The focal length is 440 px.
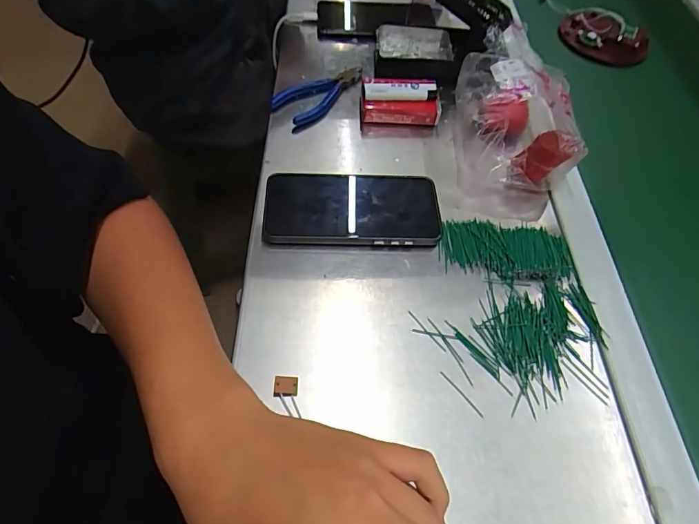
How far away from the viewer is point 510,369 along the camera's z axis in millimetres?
350

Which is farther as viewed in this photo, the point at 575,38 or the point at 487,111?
the point at 575,38

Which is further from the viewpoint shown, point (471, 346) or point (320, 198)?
point (320, 198)

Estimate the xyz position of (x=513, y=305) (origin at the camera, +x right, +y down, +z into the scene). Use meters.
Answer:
(0.142, 0.037, 0.382)

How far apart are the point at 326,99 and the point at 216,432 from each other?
399 mm

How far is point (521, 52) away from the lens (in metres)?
0.51

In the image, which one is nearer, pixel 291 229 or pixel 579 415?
pixel 579 415

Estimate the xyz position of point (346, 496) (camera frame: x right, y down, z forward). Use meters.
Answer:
(-0.002, 0.106, 0.200)

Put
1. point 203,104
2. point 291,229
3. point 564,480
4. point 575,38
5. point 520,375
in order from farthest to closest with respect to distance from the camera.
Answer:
point 203,104 → point 575,38 → point 291,229 → point 520,375 → point 564,480

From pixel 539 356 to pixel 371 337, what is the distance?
0.14 meters

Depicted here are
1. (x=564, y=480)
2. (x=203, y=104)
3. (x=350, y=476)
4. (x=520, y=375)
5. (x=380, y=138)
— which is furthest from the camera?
(x=203, y=104)

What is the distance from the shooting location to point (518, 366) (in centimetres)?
35.1

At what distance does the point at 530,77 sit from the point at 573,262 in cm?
18.4

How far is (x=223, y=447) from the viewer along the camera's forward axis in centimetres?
21.9

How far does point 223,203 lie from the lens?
95.3 cm

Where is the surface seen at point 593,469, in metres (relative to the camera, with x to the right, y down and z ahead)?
(0.173, 0.147, 0.315)

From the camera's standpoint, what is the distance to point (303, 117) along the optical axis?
0.48m

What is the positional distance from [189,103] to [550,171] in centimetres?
57.2

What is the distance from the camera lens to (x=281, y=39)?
2.127 feet

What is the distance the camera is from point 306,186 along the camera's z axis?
0.42 m

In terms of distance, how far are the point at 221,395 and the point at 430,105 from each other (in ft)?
1.26

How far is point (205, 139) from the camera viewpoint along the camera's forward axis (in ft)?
2.55

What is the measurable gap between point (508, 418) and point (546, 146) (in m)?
0.26
